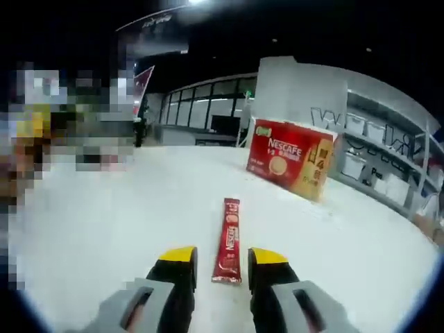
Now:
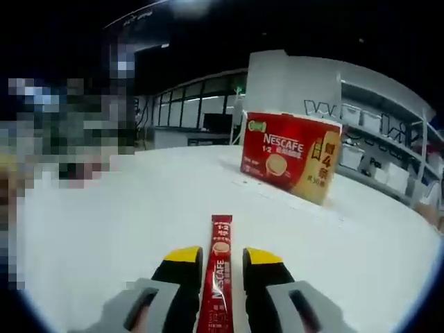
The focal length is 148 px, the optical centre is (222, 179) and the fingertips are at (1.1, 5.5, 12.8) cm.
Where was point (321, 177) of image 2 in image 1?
[315, 178]
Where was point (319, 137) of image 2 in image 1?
[315, 143]
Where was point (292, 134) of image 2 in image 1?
[292, 140]
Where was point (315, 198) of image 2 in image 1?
[310, 195]
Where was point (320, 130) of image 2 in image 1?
[315, 137]
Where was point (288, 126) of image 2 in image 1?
[290, 133]
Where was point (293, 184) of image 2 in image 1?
[291, 183]
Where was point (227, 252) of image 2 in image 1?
[237, 222]
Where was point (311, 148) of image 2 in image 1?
[308, 153]
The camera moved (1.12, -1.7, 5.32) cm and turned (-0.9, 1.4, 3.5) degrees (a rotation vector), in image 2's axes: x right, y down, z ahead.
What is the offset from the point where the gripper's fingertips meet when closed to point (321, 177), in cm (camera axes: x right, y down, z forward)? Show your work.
Same point in image 1: (315, 178)
Lens distortion: too large to triangulate
Depth ≈ 25.0 cm
Right of the camera ≈ 20.0 cm
Down from the camera ≈ -0.4 cm
From the fingertips = (right, down, depth) - fingertips = (20.0, -0.4, 25.0) - (1.1, 5.5, 12.8) = (18.9, -5.9, 12.2) cm
Would closing now pinch that exact spot? no
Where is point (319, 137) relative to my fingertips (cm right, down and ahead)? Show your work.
Same point in image 1: (315, 143)
Lens distortion: too large to triangulate
Depth ≈ 23.7 cm
Right of the camera ≈ 19.1 cm
Down from the camera ≈ -8.5 cm
From the fingertips = (right, down, depth) - fingertips = (19.1, -8.5, 23.7) - (1.1, 5.5, 12.8) = (18.0, -14.0, 10.9) cm
Would closing now pinch that exact spot? no
